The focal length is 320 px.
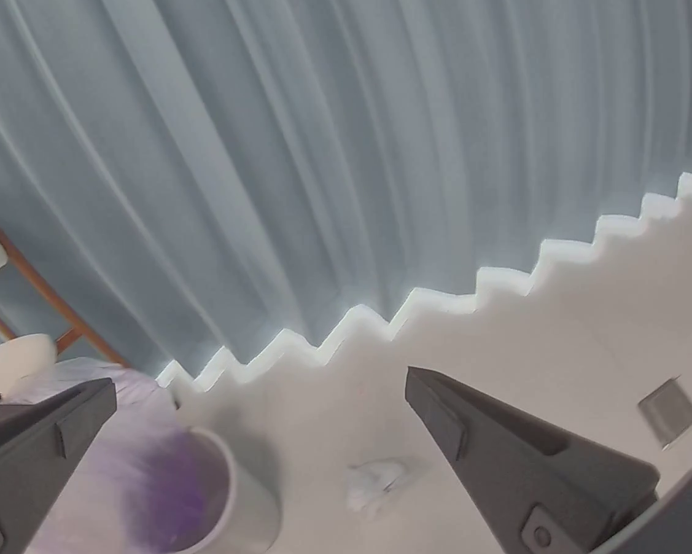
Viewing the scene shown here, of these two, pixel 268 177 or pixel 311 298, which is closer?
pixel 268 177

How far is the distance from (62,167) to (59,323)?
53.5 centimetres

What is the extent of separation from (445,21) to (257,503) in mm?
891

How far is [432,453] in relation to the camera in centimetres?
61.2

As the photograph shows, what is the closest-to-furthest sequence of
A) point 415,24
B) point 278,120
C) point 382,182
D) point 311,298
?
1. point 415,24
2. point 278,120
3. point 382,182
4. point 311,298

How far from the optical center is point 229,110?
482 millimetres

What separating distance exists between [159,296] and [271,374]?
0.37 m

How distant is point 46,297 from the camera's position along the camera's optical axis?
48.3 centimetres

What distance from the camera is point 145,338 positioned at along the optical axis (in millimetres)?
854

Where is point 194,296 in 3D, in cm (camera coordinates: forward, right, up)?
(66.9, -33.8, -5.1)

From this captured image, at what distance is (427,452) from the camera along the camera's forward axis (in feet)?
2.02

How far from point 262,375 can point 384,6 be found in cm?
90.1

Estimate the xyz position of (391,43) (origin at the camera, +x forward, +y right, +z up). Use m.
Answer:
(0.480, 0.101, 0.399)

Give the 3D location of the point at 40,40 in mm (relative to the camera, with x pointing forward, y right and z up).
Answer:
(274, -487, 385)

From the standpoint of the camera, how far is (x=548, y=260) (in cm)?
88.5

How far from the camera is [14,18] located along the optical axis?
0.813 feet

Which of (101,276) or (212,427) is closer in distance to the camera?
(101,276)

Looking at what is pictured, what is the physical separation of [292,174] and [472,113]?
39.0 centimetres

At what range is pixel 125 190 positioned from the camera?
18.97 inches

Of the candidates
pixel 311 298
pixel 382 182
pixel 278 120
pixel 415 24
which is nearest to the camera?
pixel 415 24

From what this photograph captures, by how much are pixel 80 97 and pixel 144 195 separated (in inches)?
8.72

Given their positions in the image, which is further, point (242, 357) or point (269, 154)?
point (242, 357)

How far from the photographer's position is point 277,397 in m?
0.80
